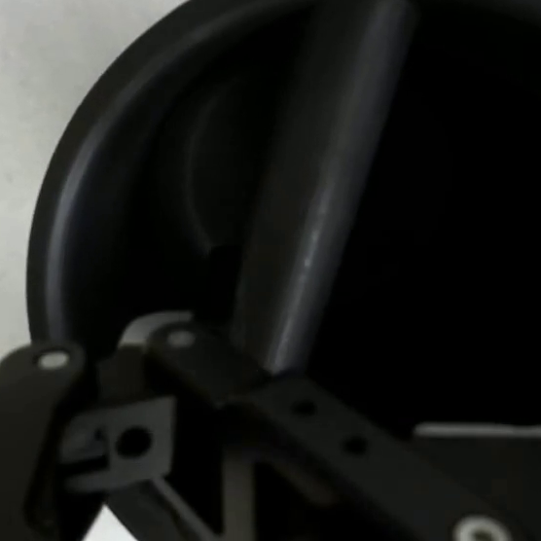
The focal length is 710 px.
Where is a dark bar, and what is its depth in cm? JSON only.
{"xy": [325, 181], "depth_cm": 16.0}
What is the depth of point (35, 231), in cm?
17.3
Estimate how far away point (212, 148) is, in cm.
29.0
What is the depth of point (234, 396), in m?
0.10
